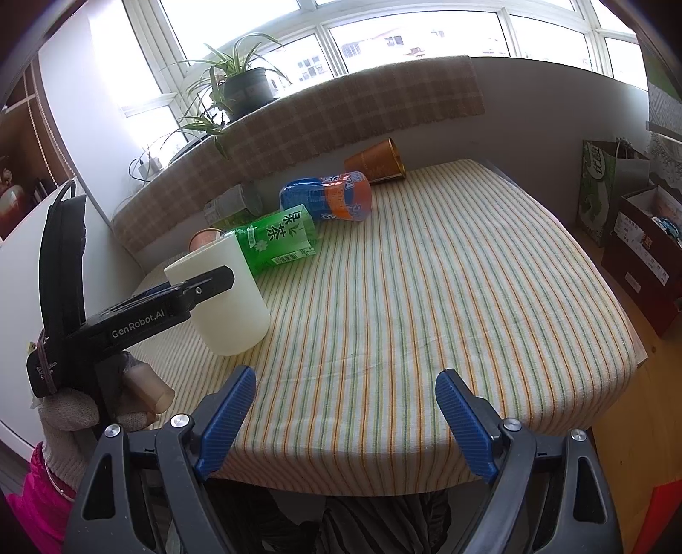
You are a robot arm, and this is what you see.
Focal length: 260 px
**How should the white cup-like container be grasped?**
Gently by its sides, without crushing it.

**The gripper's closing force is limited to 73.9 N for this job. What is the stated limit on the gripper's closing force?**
73.9 N.

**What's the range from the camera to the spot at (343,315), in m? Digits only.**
0.231

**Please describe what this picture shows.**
A gripper is positioned before a table with a striped cloth, on which several cups and bottle-like containers rest near a windowed wall, while a gloved hand holds another black device at the left.

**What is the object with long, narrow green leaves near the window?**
A potted plant.

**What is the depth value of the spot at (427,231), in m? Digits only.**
0.272

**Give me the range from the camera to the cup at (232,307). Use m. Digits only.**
0.199

